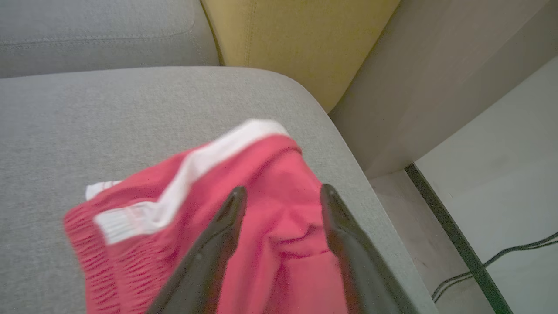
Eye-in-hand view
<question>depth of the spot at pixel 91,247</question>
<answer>around 12.7 centimeters</answer>
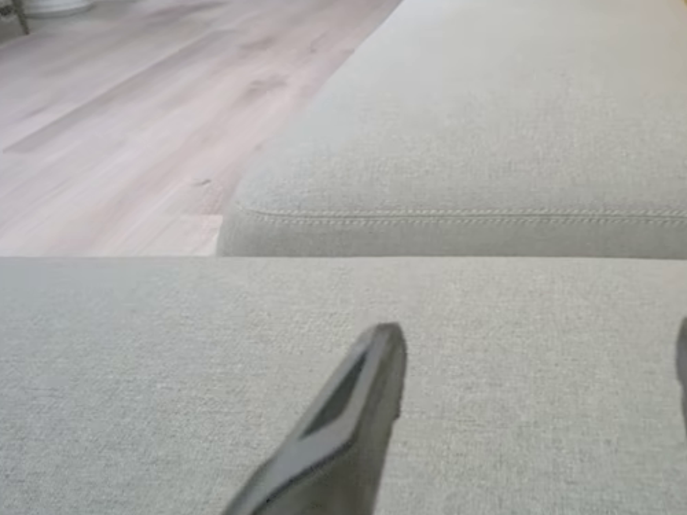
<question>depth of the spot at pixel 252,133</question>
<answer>around 178.5 centimeters</answer>
